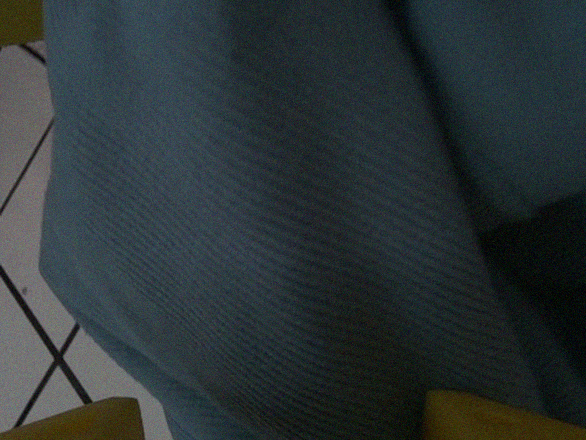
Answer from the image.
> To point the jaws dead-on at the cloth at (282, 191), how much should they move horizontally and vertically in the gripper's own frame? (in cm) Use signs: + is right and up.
(0.0, 4.0)
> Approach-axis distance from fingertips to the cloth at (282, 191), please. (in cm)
0.9
